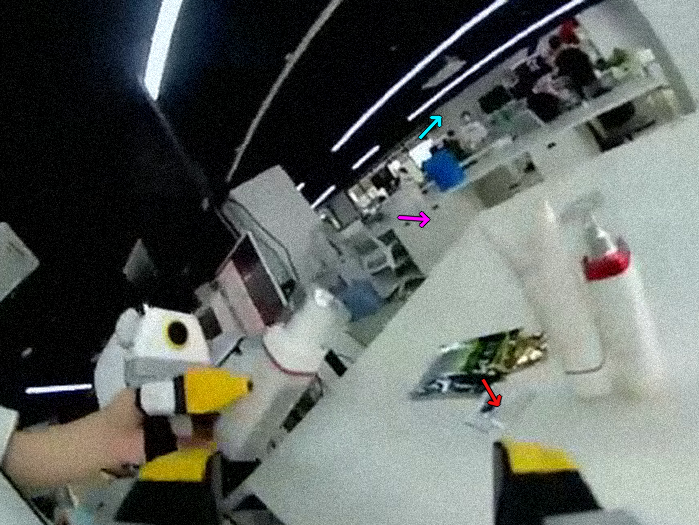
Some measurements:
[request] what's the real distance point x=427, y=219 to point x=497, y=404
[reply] around 2760 millimetres
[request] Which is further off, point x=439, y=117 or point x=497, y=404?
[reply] point x=439, y=117
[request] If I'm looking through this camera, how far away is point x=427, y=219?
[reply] around 2968 millimetres
